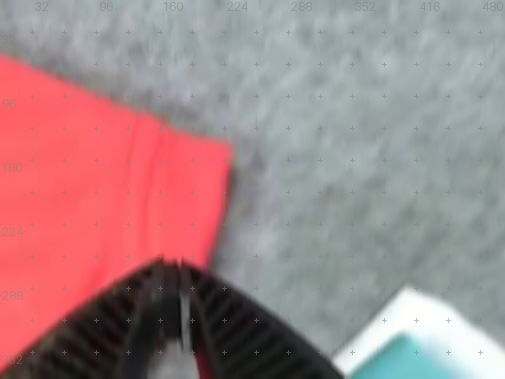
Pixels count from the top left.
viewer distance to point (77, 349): 98 millimetres.
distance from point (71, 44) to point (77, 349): 87 millimetres.
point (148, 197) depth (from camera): 162 millimetres.
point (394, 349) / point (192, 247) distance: 68 millimetres.
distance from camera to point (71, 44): 153 millimetres.
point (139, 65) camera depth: 157 millimetres.
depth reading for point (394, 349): 174 millimetres.
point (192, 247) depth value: 161 millimetres.
